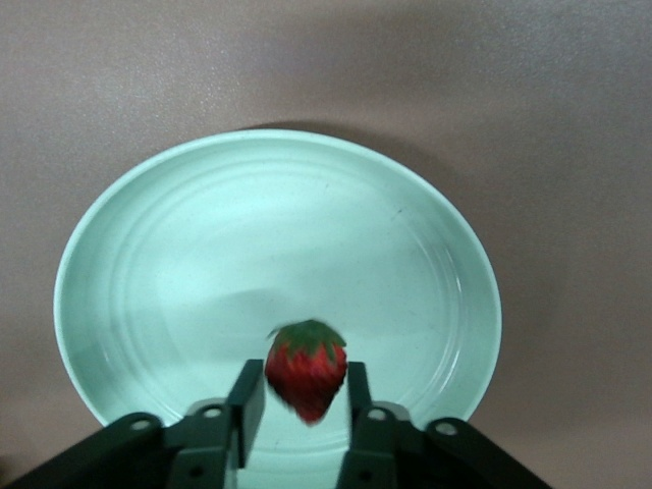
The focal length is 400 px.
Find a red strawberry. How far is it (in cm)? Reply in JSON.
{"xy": [307, 370], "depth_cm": 14.0}
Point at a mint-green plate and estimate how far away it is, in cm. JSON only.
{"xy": [205, 256], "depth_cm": 18.5}
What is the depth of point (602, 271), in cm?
19.3
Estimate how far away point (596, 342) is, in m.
0.210
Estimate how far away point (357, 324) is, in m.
0.200
